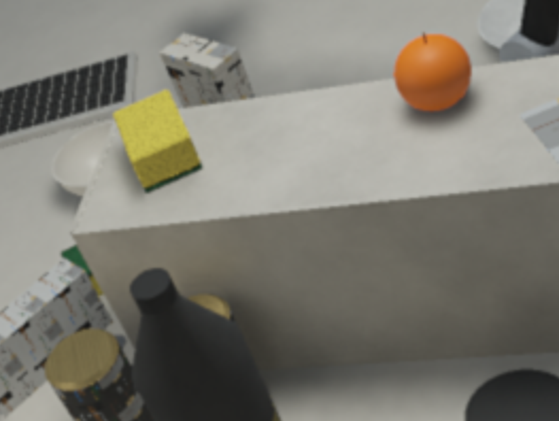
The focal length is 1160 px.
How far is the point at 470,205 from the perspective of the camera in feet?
3.105

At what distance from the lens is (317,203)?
3.216 ft

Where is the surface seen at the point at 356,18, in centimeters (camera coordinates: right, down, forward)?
(10.1, -25.4, 156.5)

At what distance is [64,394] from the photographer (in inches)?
41.18

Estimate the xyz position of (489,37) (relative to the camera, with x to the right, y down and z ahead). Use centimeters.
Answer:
(25.1, -20.6, 141.0)

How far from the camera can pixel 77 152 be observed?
146.9 centimetres

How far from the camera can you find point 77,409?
1.058m

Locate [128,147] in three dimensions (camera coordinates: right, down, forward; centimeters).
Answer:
(-13.6, -5.6, 105.0)

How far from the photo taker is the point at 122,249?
41.31 inches

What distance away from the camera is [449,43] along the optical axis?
997 mm

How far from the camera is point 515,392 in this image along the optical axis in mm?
1024

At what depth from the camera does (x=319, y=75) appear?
149.0cm
